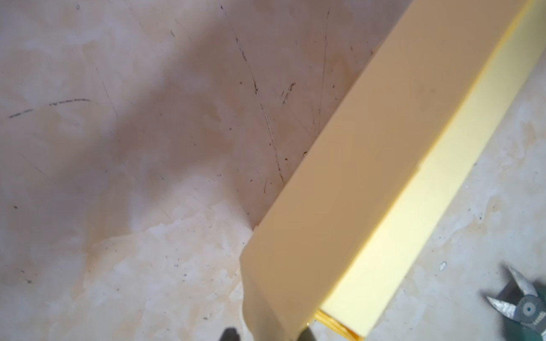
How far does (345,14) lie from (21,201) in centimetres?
24.4

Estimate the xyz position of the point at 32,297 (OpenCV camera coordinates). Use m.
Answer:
(-0.155, 0.077, 0.177)

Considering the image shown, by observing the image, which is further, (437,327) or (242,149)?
(437,327)

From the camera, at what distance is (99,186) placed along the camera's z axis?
182mm

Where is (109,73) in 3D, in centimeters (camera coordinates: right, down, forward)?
(-10.4, -5.7, 18.1)

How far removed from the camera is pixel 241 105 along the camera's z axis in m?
0.197

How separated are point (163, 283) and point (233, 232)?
2.27 inches

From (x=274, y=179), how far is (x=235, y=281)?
0.242ft

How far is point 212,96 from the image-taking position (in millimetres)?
193

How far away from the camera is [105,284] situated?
7.29 inches

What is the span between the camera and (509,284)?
0.246 metres

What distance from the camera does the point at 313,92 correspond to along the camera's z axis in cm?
20.6

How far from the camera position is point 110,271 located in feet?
0.609

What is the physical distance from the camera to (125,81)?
0.599ft

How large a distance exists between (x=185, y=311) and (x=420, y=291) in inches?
7.27

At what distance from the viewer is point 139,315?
0.624 ft

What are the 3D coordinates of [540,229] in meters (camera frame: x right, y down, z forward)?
(0.231, 0.048, 0.250)

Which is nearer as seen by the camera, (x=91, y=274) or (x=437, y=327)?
(x=91, y=274)

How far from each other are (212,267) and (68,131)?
12.4cm

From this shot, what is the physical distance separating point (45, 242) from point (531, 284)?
36.7 centimetres
